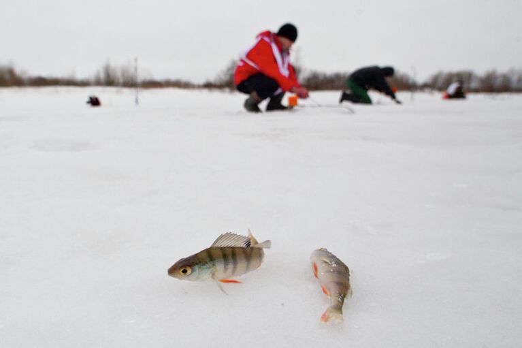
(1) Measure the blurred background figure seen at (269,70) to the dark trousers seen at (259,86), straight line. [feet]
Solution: Estimated: 0.7 ft.
